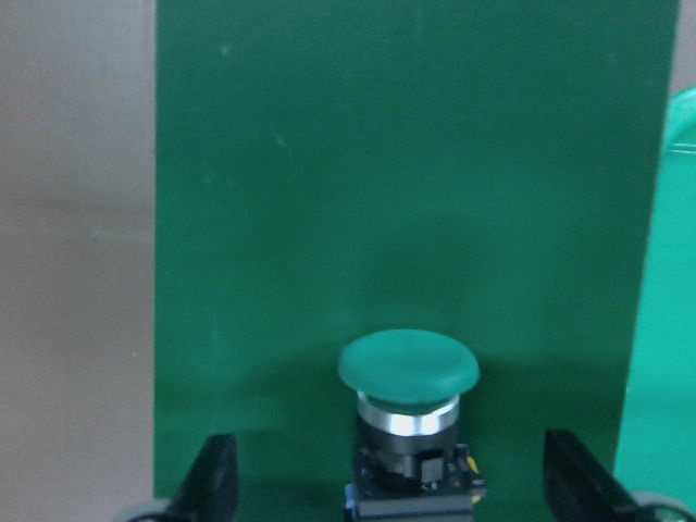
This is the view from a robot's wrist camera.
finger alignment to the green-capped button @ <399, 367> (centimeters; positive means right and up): [0.1, 3.3]
